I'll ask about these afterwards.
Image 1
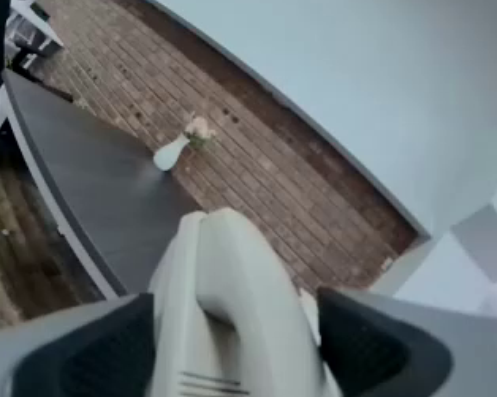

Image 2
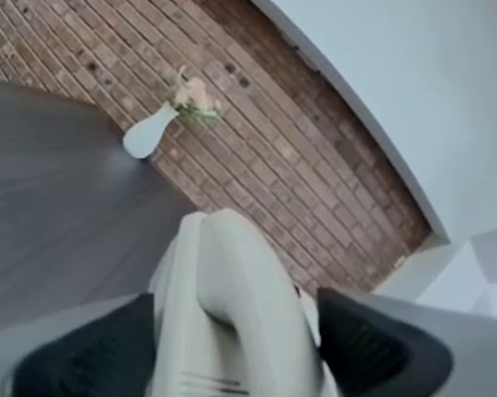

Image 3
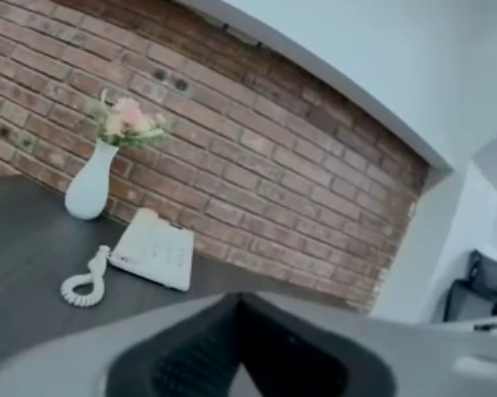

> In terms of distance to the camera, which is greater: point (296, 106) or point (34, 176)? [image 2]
Point (296, 106).
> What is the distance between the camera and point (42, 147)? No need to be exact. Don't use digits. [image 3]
Five hundred forty-six millimetres.
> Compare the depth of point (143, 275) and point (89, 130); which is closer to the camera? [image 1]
Point (143, 275).
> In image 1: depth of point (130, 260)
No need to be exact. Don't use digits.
Four hundred twenty-five millimetres.
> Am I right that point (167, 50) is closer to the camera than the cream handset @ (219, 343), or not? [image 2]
No.
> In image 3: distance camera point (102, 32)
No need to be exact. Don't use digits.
Five hundred forty-one millimetres.
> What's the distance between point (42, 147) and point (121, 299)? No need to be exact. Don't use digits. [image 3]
Five hundred forty-eight millimetres.
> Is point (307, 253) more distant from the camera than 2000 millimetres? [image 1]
No.
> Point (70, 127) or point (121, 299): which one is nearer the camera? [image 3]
Point (121, 299).
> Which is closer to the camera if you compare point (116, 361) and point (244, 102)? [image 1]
Point (116, 361).
